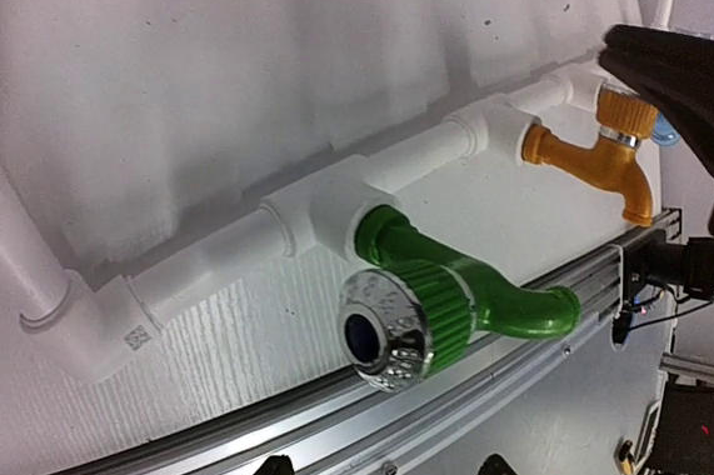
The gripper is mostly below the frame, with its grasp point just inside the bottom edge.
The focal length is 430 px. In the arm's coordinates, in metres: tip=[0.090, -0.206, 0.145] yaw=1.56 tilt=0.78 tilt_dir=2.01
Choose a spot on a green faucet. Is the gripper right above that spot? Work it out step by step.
Green faucet: at (475, 303)
Spot straight below the gripper: (203, 329)
Error right in the image ≈ 0.052 m
Error up in the image ≈ 0.031 m
Image right, in the arm's axes = (cos(yaw), sin(yaw)) = (cos(1.56), sin(1.56)) = (0.011, 1.000)
Image up, in the arm's axes = (-sin(yaw), cos(yaw)) = (-1.000, 0.011)
Move = error right · image right + error up · image up = 0.052 · (0.011, 1.000) + 0.031 · (-1.000, 0.011) = (-0.030, 0.052) m
Goal = tip + move = (0.090, -0.206) + (-0.030, 0.052) = (0.060, -0.154) m
Length of the move = √((-0.030)² + 0.052²) = 0.060 m
Lined up (within 0.02 m)? 0.060 ≥ 0.02, so no
